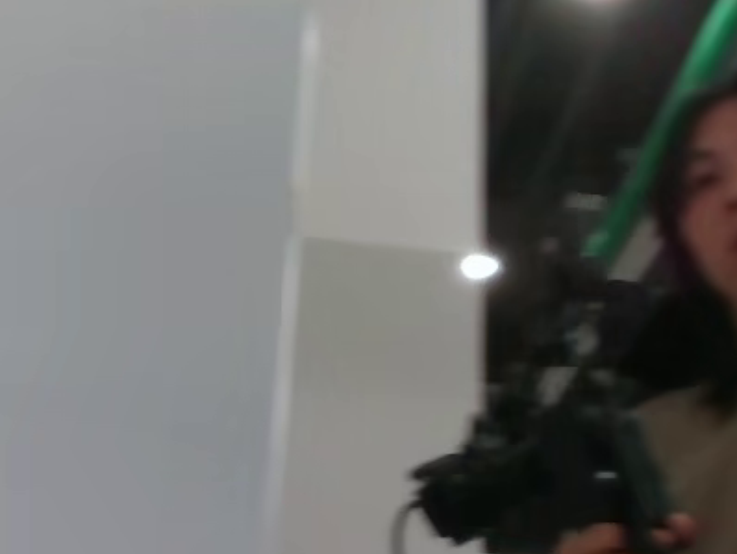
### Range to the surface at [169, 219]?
93.6 centimeters or so.

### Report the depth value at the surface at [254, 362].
Around 88.8 centimeters.

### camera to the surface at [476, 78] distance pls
It's roughly 237.1 centimeters from the lens.

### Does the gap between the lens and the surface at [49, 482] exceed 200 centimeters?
no

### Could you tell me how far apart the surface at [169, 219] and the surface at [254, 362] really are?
Approximately 14.7 centimeters.

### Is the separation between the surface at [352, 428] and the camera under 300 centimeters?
yes

